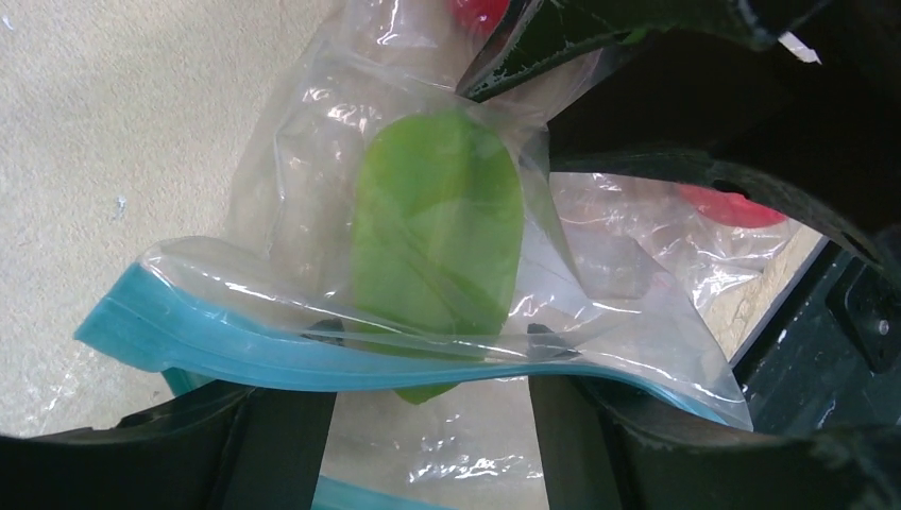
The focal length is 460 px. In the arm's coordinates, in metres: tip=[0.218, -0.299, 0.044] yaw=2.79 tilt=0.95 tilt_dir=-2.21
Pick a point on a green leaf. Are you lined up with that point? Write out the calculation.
Green leaf: at (439, 217)
Spot straight below the gripper: (433, 332)
Gap right in the picture ≈ -0.002 m
Gap up in the picture ≈ 0.037 m
Picture right, in the arm's axes = (cos(yaw), sin(yaw)) = (cos(2.79), sin(2.79)) = (-0.939, 0.344)
Picture up, in the arm's axes = (-sin(yaw), cos(yaw)) = (-0.344, -0.939)
Move = gap right * picture right + gap up * picture up = -0.002 * (-0.939, 0.344) + 0.037 * (-0.344, -0.939) = (-0.011, -0.035) m
Target = tip + move = (0.218, -0.299) + (-0.011, -0.035) = (0.207, -0.334) m
Length of the move = sqrt((-0.011)^2 + (-0.035)^2) = 0.037 m
Lined up (within 0.02 m)? 0.037 >= 0.02, so no
